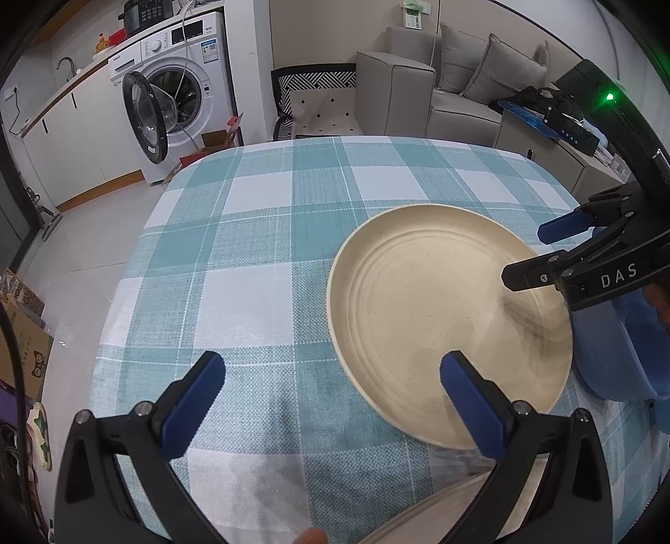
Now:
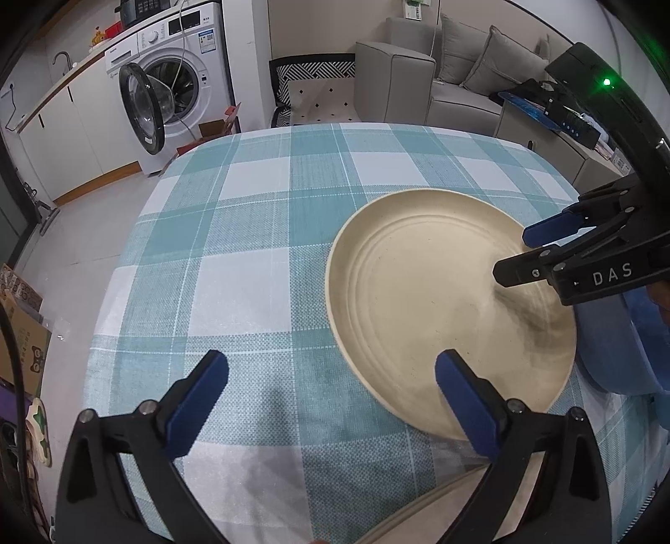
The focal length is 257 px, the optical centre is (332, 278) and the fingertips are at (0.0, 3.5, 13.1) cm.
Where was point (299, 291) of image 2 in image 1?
[301, 306]
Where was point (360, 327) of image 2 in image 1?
[361, 340]
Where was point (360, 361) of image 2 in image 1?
[359, 373]
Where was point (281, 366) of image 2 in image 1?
[284, 378]
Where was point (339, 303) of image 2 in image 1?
[340, 317]
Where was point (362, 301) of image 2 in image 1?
[362, 315]
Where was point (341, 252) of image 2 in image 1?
[343, 267]
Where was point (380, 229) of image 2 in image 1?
[380, 244]
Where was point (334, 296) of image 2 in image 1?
[335, 310]
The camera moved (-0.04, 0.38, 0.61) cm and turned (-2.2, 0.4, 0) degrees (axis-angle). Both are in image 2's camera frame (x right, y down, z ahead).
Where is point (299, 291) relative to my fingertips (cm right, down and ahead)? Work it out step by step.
In image 1: (301, 306)
Lens distortion: small
With the camera's turn undone = (301, 306) rotated by (2.2, -0.4, 0) degrees = (299, 296)
Shift in y = 296 - 291 = 5 px, too small to triangulate
Estimated depth ≈ 17.9 cm
Right of the camera = (x - centre x) * depth / focal length = (299 - 332) * 17.9 / 257 = -2.3 cm
Down from the camera = (y - centre y) * depth / focal length = (291 - 278) * 17.9 / 257 = 0.9 cm
Offset = (right, down, depth) - fingertips = (-2.3, 0.9, 17.9) - (0.0, 3.5, 13.1) = (-2.3, -2.6, 4.8) cm
Between the fingers? no
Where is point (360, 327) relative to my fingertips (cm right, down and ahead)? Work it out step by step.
In image 1: (361, 340)
Lens distortion: small
With the camera's turn undone = (361, 340) rotated by (2.2, -0.4, 0) degrees = (359, 330)
Shift in y = 330 - 327 = 3 px, too small to triangulate
Estimated depth ≈ 15.5 cm
Right of the camera = (x - centre x) * depth / focal length = (360 - 332) * 15.5 / 257 = 1.7 cm
Down from the camera = (y - centre y) * depth / focal length = (327 - 278) * 15.5 / 257 = 3.0 cm
Offset = (right, down, depth) - fingertips = (1.7, 3.0, 15.5) - (0.0, 3.5, 13.1) = (1.7, -0.5, 2.4) cm
Between the fingers? no
